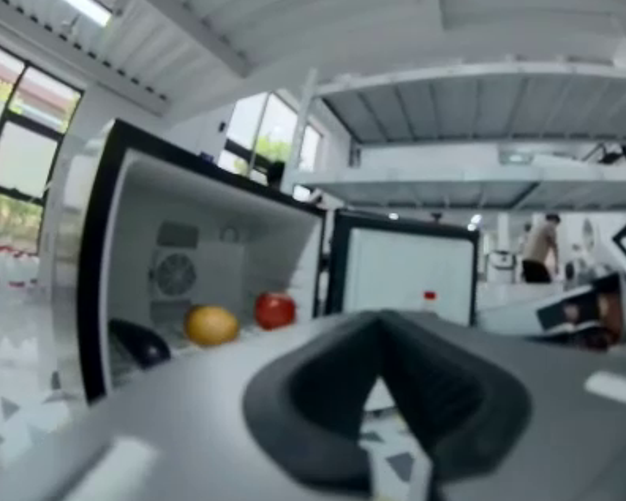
more distant: the point at (389, 41) or the point at (426, 193) = The point at (389, 41).
the point at (174, 45) camera distance = 1.83 m.
estimated depth of the point at (315, 11) = 1.28 m.
closer to camera (the point at (437, 305) vs the point at (351, 146)) = The point at (437, 305).
